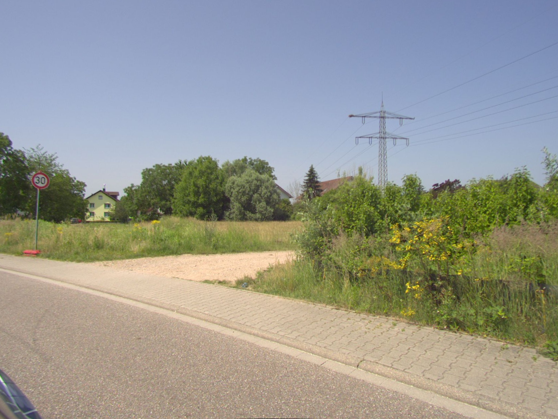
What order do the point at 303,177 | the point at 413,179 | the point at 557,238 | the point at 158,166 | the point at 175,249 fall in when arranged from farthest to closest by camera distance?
1. the point at 303,177
2. the point at 158,166
3. the point at 175,249
4. the point at 413,179
5. the point at 557,238

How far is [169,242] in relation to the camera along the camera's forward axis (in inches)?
511

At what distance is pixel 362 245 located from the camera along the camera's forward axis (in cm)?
628

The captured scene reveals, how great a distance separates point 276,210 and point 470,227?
5448 cm

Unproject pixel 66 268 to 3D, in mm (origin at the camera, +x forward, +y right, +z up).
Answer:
(9421, -5774, -1561)

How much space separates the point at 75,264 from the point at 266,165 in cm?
6040

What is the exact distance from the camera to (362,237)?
6.83 metres

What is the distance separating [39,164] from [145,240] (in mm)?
62915

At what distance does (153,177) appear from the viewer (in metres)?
63.0

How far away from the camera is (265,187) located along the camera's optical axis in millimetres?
57310

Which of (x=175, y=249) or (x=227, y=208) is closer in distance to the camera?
(x=175, y=249)

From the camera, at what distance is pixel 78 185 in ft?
245

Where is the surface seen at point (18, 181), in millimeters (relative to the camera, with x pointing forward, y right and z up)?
(59103, -44412, 4617)

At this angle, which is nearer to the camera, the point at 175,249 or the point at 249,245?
the point at 175,249

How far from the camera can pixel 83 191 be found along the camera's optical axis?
73145mm

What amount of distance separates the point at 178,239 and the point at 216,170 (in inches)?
1913

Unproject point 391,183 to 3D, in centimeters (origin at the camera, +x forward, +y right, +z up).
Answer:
(713, 230, 52)

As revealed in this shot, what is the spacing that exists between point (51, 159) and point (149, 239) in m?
61.6

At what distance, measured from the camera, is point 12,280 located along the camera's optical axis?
813cm

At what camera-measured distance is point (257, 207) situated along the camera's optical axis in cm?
5506

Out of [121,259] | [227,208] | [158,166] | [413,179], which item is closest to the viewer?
[413,179]

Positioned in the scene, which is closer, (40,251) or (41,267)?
(41,267)

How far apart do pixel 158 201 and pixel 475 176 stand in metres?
60.4
